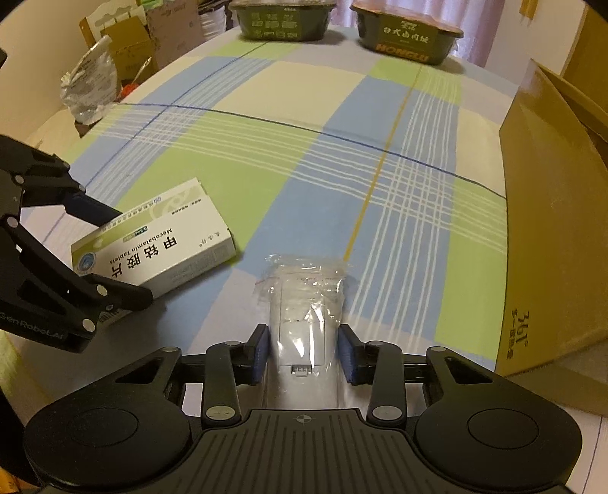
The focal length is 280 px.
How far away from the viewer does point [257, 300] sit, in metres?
0.185 metres
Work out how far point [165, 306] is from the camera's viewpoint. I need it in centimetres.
18.4 centimetres
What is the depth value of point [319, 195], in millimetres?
233 millimetres
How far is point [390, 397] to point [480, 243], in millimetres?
204 millimetres
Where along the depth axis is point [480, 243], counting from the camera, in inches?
8.3 inches
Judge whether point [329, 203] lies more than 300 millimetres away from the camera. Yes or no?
no
